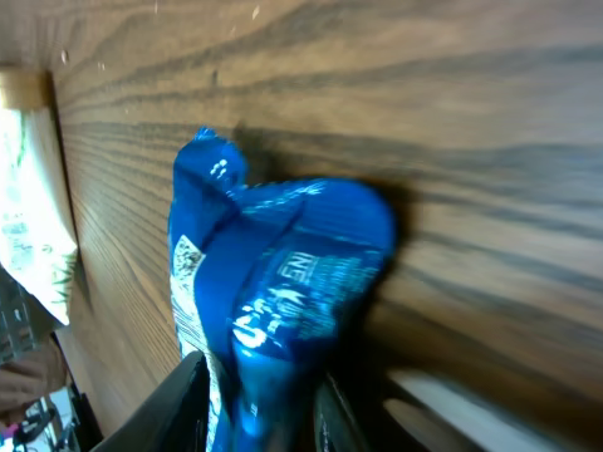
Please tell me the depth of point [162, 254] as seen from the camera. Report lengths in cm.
Looking through the camera, point [162, 254] is about 17.5 cm away.
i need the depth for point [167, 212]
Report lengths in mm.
In camera coordinates, point [167, 212] has a depth of 161 mm.
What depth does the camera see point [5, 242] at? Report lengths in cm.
The z-distance from the camera to point [5, 242] is 30.5 cm.
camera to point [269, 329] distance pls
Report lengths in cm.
Relative to the camera, point [269, 329] sits at a depth of 7.5 cm.
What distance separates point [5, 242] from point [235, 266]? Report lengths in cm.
Straight-line distance, point [5, 242] to point [235, 266]: 31.9 cm.
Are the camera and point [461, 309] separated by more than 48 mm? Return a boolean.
true
